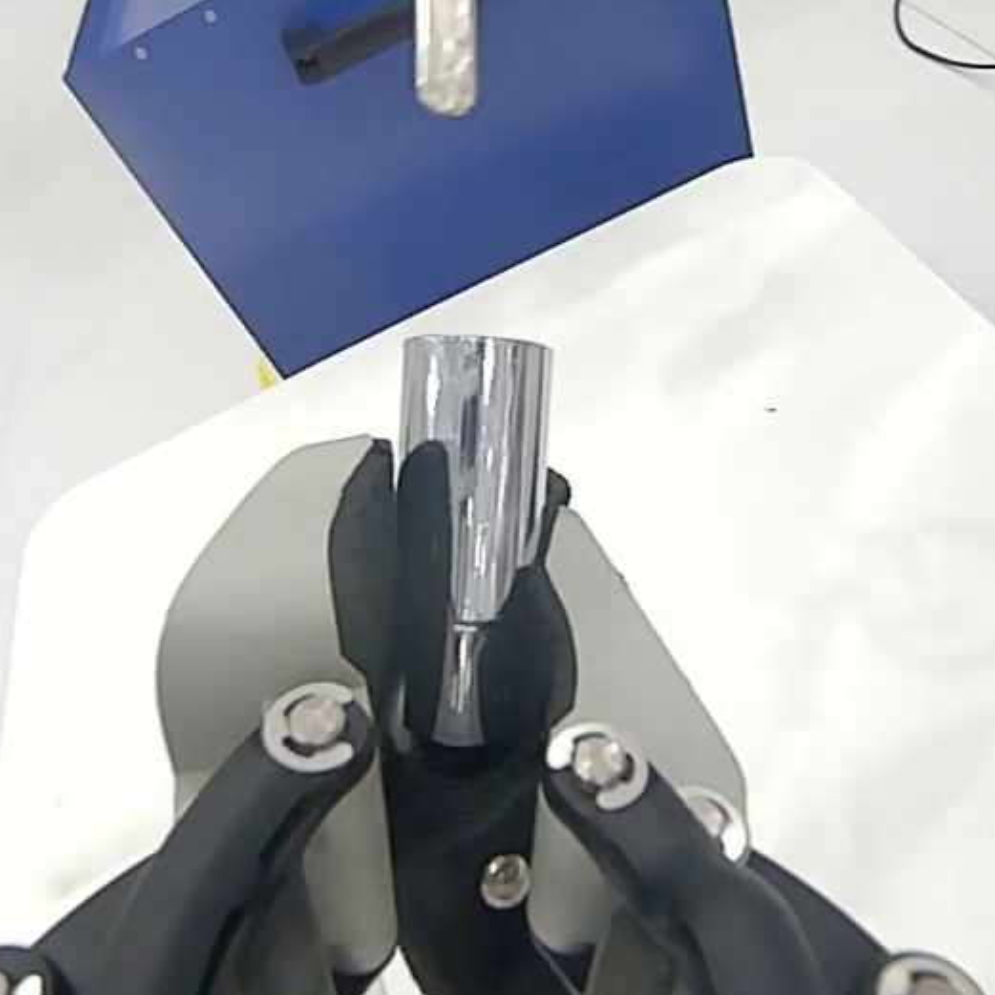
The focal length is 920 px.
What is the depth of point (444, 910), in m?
0.111
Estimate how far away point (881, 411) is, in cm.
45.0
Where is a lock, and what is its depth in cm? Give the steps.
Pixel: (472, 465)
Edge pixels: (462, 738), (476, 337)
Size in pixels = sqrt((476 - 462)^2 + (738 - 337)^2) = 401 px
Physical size: about 4.9 cm
Depth = focal length * physical size / size in pixels = 920 * 4.9 / 401 = 11.2 cm
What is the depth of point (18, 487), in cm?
181.6
